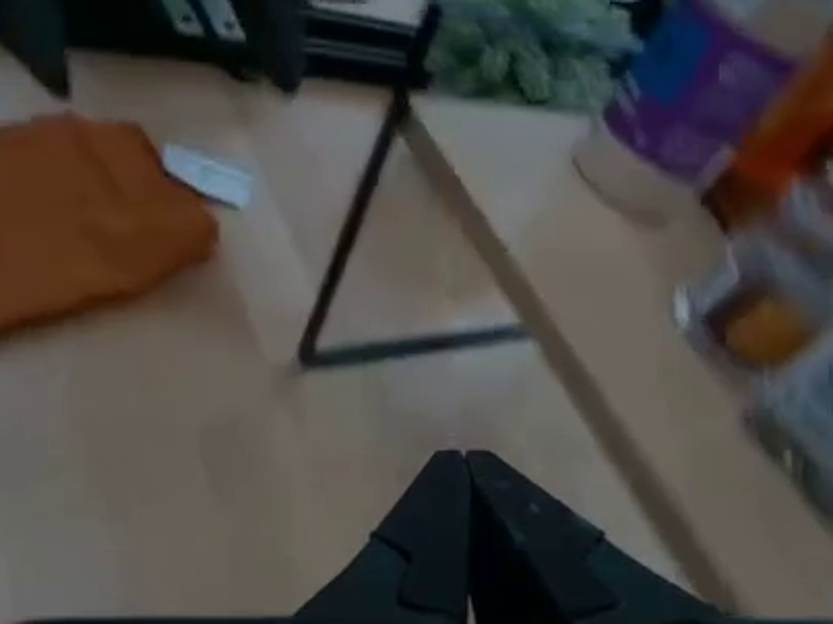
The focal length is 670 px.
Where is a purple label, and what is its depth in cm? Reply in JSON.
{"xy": [699, 83], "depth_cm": 21.8}
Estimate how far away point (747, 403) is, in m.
0.202
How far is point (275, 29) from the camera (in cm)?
18.8
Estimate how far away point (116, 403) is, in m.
0.286
